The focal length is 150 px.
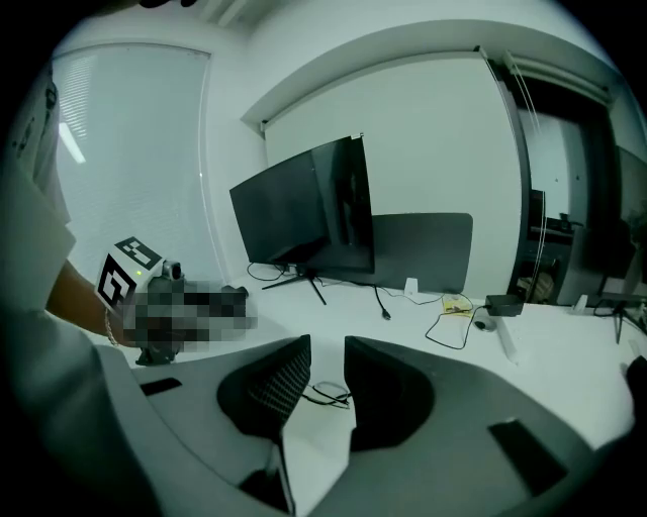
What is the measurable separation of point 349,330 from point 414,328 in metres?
0.164

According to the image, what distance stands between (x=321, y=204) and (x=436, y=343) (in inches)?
17.90

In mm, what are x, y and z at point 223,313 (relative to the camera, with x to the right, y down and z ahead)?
(-126, 65, 164)

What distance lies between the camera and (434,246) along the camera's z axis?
15.02 inches

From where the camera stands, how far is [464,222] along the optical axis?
31.6 centimetres

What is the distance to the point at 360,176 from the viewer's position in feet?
1.124

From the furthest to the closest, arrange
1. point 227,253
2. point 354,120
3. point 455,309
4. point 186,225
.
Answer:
1. point 227,253
2. point 186,225
3. point 354,120
4. point 455,309

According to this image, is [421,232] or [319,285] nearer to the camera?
[421,232]

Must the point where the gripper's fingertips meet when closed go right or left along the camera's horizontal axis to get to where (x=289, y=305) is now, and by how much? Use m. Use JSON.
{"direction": "left", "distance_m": 0.119}

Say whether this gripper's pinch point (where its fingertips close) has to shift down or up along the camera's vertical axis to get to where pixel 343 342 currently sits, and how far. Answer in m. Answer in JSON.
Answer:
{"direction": "down", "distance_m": 0.138}

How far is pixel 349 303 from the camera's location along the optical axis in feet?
1.567

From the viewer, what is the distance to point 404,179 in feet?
1.799

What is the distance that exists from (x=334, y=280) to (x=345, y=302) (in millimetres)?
172

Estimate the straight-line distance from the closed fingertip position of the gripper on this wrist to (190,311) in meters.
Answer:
0.149

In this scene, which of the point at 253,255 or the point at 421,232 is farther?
the point at 253,255

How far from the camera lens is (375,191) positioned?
2.084ft

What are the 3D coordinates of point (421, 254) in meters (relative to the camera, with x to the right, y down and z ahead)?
(0.281, -0.018, 0.410)

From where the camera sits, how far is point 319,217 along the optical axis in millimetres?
446

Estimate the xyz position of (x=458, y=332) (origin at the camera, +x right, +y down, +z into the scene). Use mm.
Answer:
(311, 169, 273)

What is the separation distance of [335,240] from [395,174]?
1.374 feet

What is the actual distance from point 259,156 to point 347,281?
1.036m

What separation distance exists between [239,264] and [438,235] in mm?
1017

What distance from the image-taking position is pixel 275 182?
47.6 centimetres

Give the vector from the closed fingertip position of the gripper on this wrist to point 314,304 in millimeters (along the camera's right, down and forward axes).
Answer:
(-29, 93, 395)

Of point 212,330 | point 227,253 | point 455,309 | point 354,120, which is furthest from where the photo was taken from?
point 227,253

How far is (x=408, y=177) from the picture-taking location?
53.7 centimetres

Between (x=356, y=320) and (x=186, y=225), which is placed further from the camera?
(x=186, y=225)
